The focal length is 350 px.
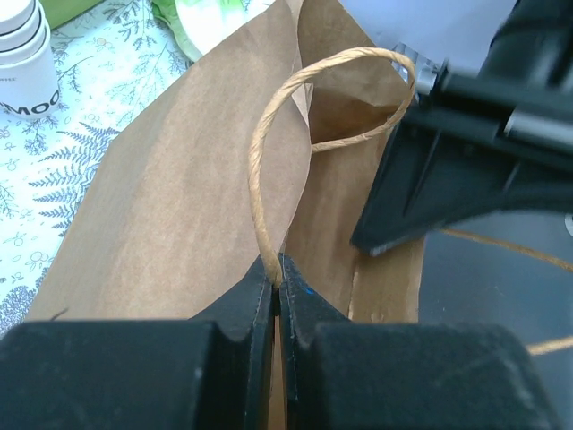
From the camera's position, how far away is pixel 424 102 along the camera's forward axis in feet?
0.59

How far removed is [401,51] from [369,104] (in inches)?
20.53

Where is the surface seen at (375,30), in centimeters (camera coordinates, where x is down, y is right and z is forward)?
(-35.7, 18.2, 66.1)

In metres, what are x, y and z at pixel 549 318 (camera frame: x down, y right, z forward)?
(0.176, 0.473, 0.608)

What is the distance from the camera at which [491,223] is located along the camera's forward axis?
0.63m

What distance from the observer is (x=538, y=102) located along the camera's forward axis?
15.1 cm

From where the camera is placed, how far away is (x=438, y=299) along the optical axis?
54.0cm

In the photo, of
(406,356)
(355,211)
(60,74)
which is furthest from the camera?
(60,74)

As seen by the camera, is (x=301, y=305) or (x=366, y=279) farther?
(x=366, y=279)

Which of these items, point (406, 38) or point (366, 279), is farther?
point (406, 38)

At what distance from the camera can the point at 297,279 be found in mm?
109

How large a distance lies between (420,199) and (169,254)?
0.14 m

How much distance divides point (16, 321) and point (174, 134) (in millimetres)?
310

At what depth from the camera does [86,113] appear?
43.8 centimetres

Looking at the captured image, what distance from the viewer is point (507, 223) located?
643mm

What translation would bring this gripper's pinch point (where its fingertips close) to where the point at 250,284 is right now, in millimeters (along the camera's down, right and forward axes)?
(2, -7, -45)

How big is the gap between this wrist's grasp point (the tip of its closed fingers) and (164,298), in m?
0.06

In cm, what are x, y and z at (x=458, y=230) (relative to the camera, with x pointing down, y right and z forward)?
(2.1, 30.6, 59.5)

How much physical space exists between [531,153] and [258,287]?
0.14m

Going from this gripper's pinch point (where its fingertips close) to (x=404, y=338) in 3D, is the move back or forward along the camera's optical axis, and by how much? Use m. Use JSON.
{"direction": "back", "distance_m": 0.117}

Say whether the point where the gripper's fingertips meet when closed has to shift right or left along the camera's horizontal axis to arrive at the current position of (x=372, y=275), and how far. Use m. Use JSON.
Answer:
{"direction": "right", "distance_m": 0.059}

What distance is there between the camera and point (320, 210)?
260mm

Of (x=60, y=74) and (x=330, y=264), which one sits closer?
(x=330, y=264)

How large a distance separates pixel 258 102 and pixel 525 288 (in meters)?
0.65

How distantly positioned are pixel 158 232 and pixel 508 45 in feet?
0.64

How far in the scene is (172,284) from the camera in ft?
0.54

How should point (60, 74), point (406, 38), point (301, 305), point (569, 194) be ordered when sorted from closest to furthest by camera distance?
point (301, 305) → point (569, 194) → point (60, 74) → point (406, 38)
